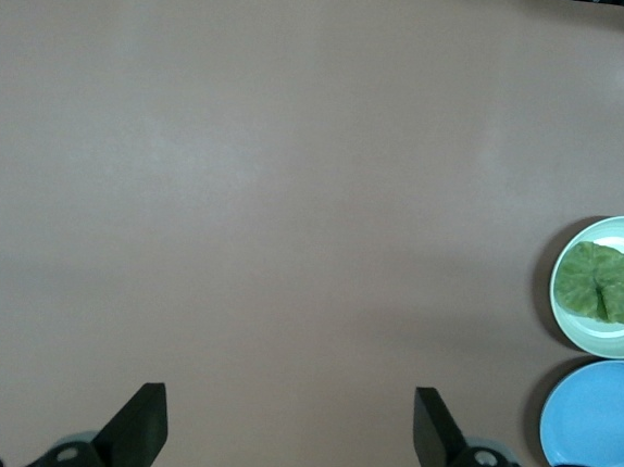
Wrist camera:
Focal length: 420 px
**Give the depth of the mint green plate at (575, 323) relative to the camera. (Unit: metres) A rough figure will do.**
Looks like 0.58 m.

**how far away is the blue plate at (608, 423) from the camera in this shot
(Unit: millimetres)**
About 594 mm.

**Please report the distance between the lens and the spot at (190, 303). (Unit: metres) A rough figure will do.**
Estimated at 0.60 m.

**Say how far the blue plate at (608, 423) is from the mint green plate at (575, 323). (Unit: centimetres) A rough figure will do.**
16 cm

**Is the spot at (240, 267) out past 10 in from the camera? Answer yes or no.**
yes

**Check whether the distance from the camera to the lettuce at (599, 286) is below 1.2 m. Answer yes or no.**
yes

